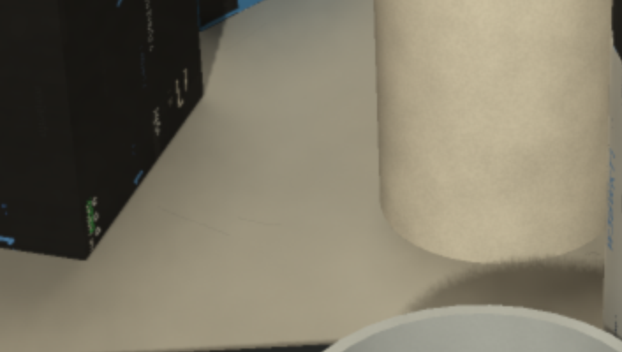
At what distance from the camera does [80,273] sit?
2.293 ft

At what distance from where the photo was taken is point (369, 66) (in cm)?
79.1

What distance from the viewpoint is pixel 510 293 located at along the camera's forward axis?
682 mm

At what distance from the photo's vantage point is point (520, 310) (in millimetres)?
507

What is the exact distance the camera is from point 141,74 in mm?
725

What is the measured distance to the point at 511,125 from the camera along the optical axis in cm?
67.1

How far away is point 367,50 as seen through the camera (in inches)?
31.49

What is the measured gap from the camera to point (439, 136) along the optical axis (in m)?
0.679
